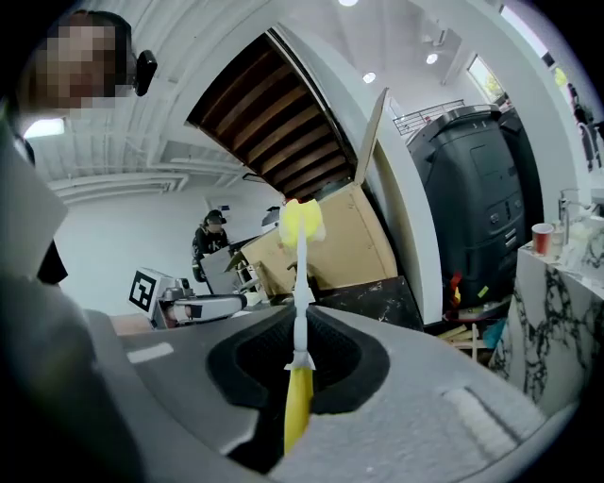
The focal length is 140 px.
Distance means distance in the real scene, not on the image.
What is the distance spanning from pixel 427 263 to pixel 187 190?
3306 mm

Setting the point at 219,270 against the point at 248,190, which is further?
the point at 248,190

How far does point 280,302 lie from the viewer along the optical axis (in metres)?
0.510

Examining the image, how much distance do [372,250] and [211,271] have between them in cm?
115.4

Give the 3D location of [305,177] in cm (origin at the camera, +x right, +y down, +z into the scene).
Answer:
(4.9, -95.3, 223.2)

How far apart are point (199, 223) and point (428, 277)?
3048 millimetres

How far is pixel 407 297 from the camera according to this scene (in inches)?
10.56

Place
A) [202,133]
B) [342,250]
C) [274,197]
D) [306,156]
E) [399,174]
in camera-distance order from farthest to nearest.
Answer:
[274,197] > [306,156] > [202,133] > [399,174] > [342,250]

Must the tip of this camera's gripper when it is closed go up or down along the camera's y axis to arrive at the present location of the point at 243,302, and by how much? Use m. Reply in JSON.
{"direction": "down", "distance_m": 0.054}

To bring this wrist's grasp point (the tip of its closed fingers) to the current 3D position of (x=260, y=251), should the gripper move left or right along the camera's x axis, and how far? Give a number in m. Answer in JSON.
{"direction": "left", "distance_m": 0.159}

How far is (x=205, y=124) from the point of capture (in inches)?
48.45

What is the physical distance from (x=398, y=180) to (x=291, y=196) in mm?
2323

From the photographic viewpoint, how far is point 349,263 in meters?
0.412

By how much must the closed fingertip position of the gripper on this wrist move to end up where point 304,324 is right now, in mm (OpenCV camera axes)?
(8, 11, -12)

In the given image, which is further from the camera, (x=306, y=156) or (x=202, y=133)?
(x=306, y=156)

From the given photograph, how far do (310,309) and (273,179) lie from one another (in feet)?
7.877

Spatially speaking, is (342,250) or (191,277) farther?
(191,277)

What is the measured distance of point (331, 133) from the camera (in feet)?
5.063

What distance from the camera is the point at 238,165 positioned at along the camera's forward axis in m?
2.418

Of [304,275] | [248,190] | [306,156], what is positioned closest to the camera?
[304,275]

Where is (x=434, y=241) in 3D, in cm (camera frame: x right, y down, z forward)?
(53.3, 2.4, 45.3)

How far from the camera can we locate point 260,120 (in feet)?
4.441

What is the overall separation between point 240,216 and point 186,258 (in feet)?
4.713

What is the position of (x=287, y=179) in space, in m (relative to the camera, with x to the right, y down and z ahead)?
(-0.245, -0.924, 2.238)

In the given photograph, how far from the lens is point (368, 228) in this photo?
35.4cm

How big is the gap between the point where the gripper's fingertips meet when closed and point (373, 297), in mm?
313

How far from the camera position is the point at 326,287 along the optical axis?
18.84 inches
